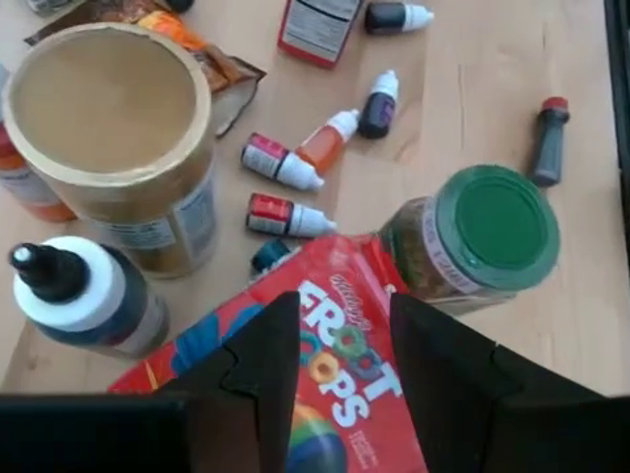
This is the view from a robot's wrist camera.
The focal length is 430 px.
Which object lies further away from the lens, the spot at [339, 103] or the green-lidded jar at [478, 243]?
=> I'd go with the spot at [339, 103].
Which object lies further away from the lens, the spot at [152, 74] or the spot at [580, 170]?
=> I'd go with the spot at [580, 170].
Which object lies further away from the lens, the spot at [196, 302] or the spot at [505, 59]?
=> I'd go with the spot at [505, 59].
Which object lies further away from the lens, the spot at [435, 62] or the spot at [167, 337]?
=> I'd go with the spot at [435, 62].
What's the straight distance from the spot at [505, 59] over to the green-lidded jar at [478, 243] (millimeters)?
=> Straight line: 238 mm.
